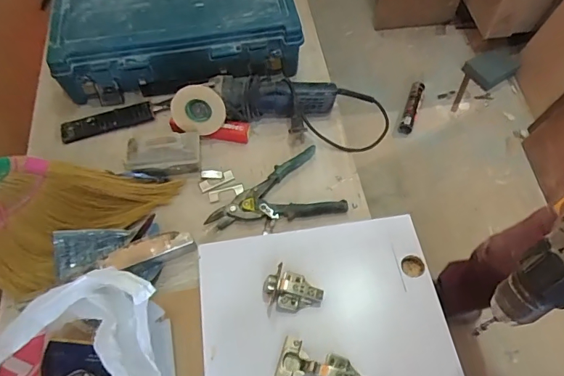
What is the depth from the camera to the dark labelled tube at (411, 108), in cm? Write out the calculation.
Edge pixels: (420, 81), (403, 134)
Real span across the line of sight ≈ 20.1 cm
Apparent span = √((420 − 403)² + (134 − 81)²) = 56 px
Focal length ≈ 430 px
Distance = focal length × real span / apparent span = 430 × 20.1 / 56 = 154.3 cm
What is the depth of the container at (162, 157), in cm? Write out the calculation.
Edge pixels: (126, 155), (200, 155)
Real span across the line of sight ≈ 13.4 cm
Apparent span = 200 − 126 = 74 px
Distance = focal length × real span / apparent span = 430 × 13.4 / 74 = 77.9 cm
